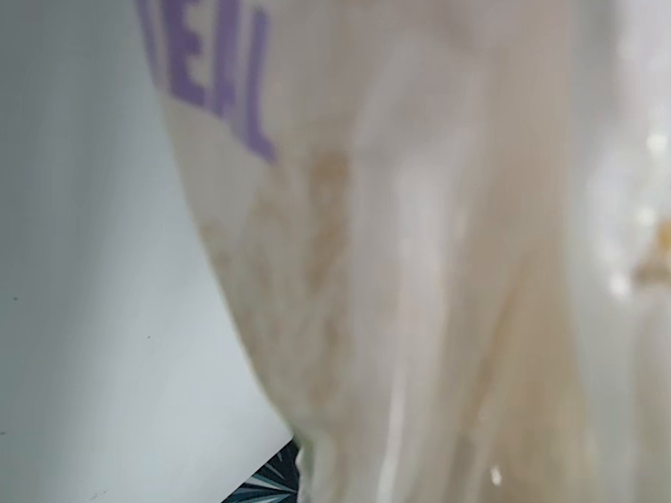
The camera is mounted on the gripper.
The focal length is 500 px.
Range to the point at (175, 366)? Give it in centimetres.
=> 33.6 centimetres or so.
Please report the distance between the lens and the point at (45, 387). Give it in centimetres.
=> Roughly 26.3 centimetres from the viewpoint.
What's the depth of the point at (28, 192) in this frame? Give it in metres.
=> Approximately 0.193 metres.
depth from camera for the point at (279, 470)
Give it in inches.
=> The point at (279, 470) sits about 26.4 inches away.
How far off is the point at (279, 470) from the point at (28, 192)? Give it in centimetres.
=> Just about 54.6 centimetres.
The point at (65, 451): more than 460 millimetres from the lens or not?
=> No.
